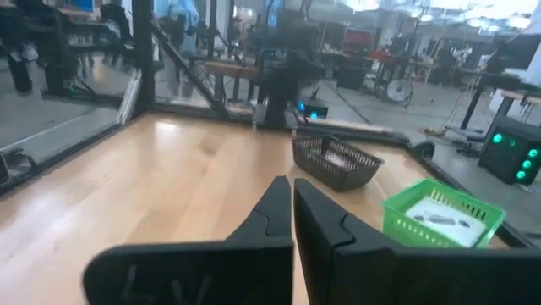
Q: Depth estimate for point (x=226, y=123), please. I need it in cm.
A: Around 76.0 centimeters.
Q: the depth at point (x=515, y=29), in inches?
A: Around 137.5 inches.
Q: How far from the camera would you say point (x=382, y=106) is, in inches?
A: Around 172.4 inches.
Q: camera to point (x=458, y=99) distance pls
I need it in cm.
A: Around 387.5 centimeters.
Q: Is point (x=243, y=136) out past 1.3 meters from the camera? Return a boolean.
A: False
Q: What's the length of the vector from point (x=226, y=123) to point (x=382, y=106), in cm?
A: Around 415.0 centimeters.
